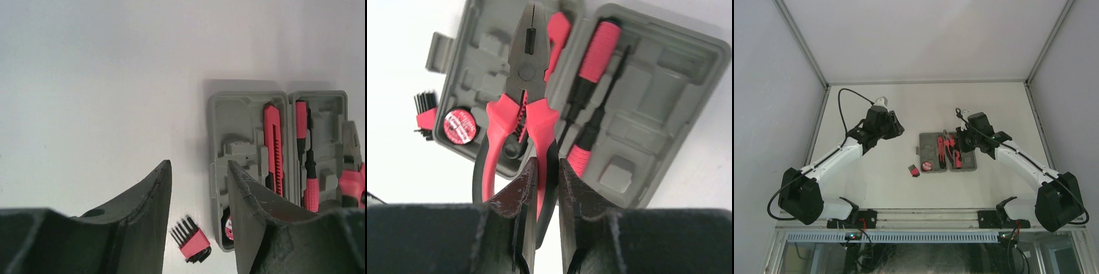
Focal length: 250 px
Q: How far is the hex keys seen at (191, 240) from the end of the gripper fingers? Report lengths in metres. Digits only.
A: 0.190
